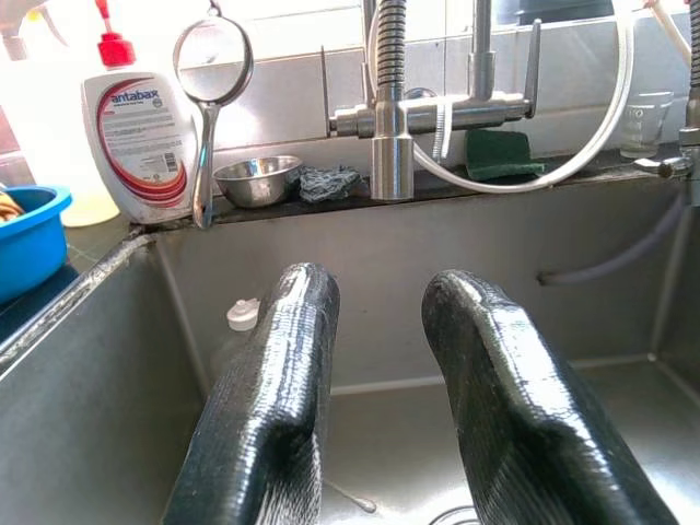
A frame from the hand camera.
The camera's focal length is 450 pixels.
Question: What's the range from the camera to point (663, 219)? Use a full sentence.
Answer: The estimated depth of point (663, 219) from the camera is 43.0 cm.

Question: what is distance of point (626, 365) to the camera
Use a full sentence.
Answer: Measured from the camera, point (626, 365) is 50.1 cm away.

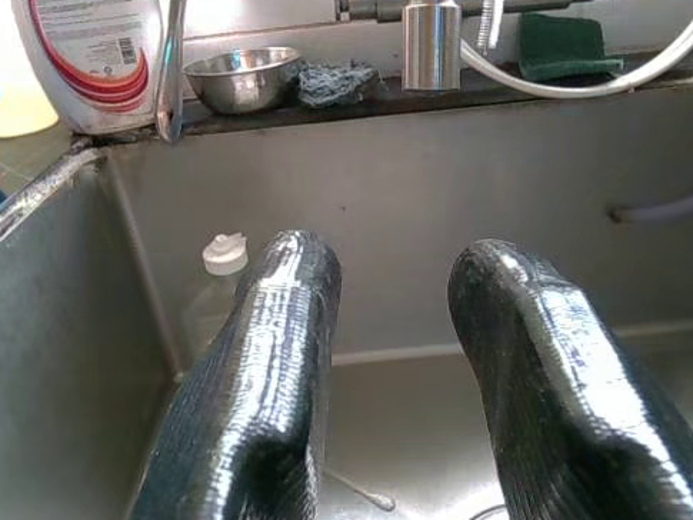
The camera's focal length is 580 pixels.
Question: What's the range from the camera to point (442, 22)? Use a full sentence.
Answer: The estimated depth of point (442, 22) from the camera is 21.5 cm.

Question: what is distance of point (609, 183) to the camera
Use a full sentence.
Answer: Measured from the camera, point (609, 183) is 43.4 cm away.

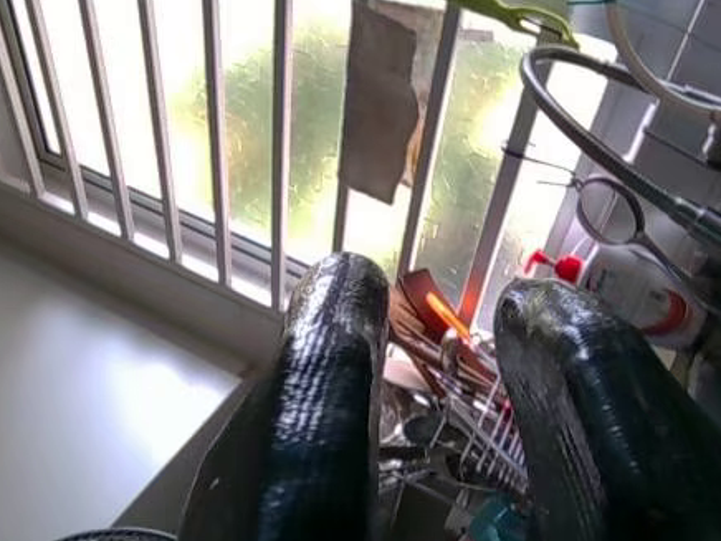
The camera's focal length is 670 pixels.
Question: What's the range from the camera to point (396, 267)? Use a full sentence.
Answer: The estimated depth of point (396, 267) from the camera is 101.2 cm.

Question: what is distance of point (339, 308) to the camera
Use a full sentence.
Answer: Measured from the camera, point (339, 308) is 8.0 cm away.

